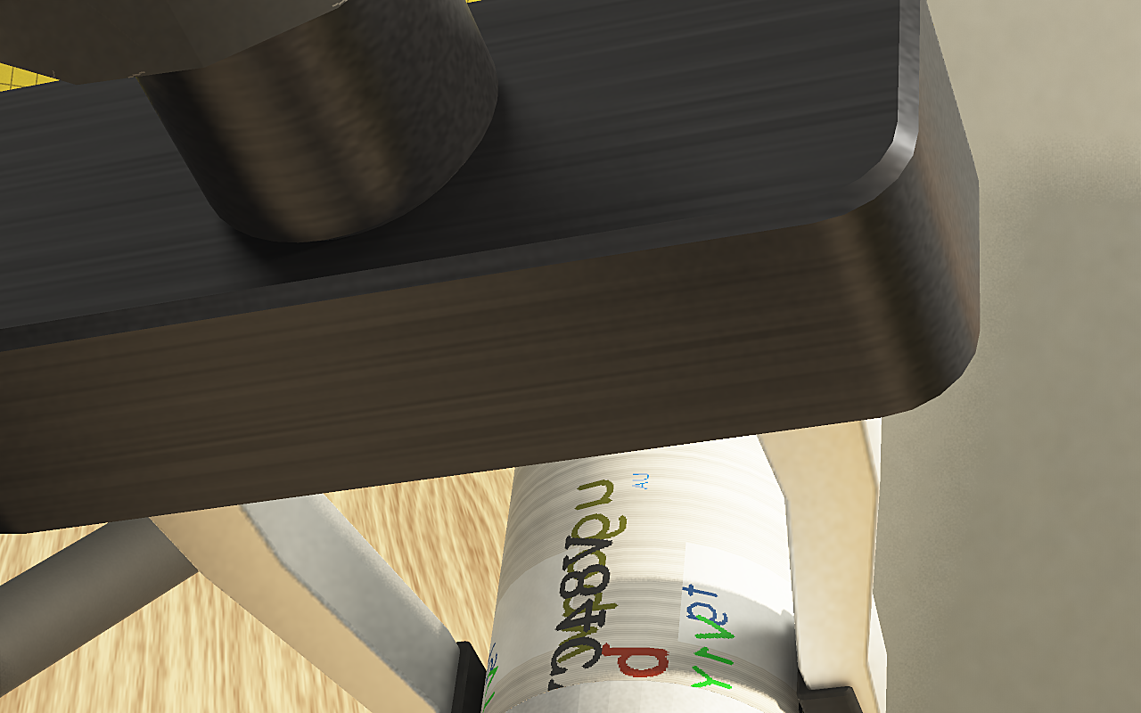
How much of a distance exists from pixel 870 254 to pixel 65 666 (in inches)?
23.24

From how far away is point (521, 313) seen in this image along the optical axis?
1.160 ft

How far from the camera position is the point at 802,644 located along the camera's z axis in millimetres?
435

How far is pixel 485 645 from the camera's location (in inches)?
38.27

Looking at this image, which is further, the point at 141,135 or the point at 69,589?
the point at 69,589

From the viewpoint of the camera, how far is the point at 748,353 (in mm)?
355

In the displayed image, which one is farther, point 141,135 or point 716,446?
point 716,446

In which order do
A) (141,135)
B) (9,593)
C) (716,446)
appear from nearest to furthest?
(141,135)
(716,446)
(9,593)

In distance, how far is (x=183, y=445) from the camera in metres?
0.381

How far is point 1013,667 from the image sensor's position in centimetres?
270.2

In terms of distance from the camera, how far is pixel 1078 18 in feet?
8.536

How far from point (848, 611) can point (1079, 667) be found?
2293 mm

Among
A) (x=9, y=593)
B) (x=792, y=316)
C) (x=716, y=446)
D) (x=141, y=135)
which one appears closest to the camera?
(x=792, y=316)

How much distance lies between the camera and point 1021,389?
2671 mm

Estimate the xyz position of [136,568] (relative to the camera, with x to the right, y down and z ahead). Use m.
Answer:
(-0.104, 0.051, 0.648)

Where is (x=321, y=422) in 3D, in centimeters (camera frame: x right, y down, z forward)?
(-3.4, 0.9, 37.4)

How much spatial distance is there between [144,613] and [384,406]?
593 mm

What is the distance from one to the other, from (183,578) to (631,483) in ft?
0.757

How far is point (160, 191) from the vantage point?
14.89 inches

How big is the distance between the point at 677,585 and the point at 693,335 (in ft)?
0.348

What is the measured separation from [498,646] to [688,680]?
0.041 meters

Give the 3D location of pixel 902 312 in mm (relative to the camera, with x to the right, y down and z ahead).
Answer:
(43, -6, 350)
